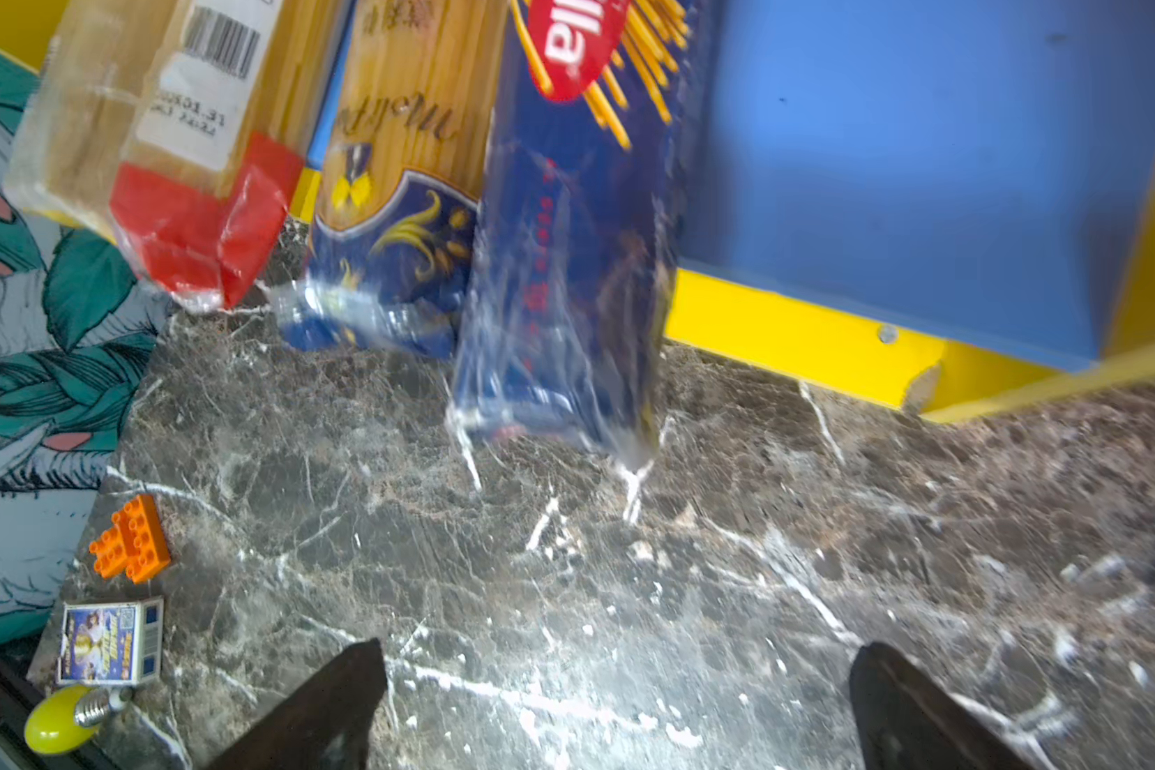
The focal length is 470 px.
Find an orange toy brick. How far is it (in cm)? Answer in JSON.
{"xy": [129, 538], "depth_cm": 40.1}
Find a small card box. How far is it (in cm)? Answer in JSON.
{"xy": [109, 641], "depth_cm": 38.6}
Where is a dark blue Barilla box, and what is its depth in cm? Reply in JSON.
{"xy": [573, 220], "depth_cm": 13.6}
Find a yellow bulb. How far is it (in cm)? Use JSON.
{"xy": [59, 725], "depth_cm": 37.0}
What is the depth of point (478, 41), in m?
0.17
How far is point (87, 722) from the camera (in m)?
0.38
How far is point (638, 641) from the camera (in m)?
0.30
